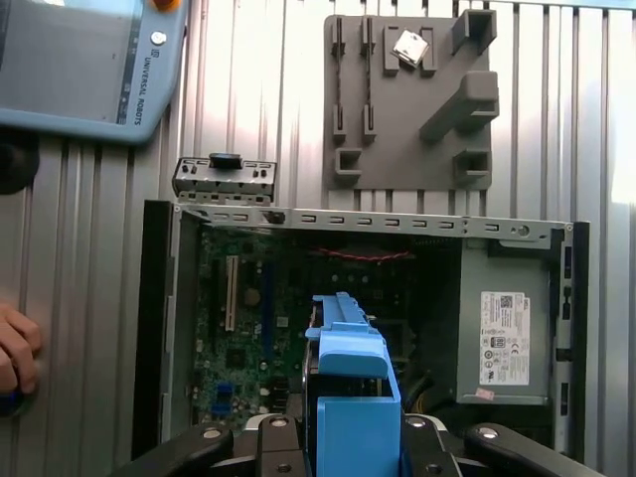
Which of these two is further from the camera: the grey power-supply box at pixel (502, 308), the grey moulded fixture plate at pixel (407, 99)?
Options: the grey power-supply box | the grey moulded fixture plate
the grey moulded fixture plate
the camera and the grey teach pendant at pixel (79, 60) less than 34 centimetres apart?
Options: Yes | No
No
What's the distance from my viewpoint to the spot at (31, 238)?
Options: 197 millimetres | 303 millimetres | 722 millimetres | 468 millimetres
468 millimetres
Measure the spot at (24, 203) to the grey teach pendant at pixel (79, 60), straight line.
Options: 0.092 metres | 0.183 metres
0.183 metres
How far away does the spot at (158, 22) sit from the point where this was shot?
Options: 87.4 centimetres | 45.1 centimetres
45.1 centimetres
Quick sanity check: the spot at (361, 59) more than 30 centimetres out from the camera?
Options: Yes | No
Yes
